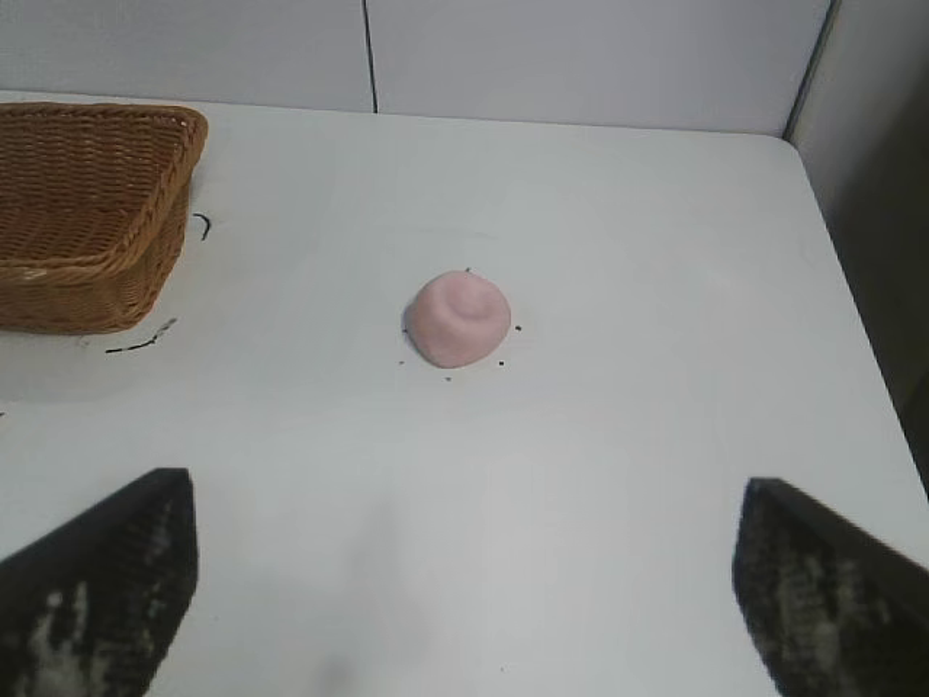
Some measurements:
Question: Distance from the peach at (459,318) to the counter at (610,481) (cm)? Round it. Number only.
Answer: 13

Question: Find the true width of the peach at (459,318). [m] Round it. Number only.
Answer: 0.07

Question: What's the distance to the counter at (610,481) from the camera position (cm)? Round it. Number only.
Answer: 42

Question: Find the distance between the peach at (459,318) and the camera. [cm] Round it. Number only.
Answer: 46

